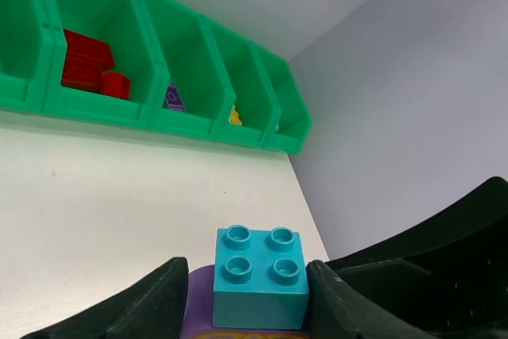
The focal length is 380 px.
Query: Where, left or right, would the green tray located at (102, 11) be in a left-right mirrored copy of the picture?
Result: right
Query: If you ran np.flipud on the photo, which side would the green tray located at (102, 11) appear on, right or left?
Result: left
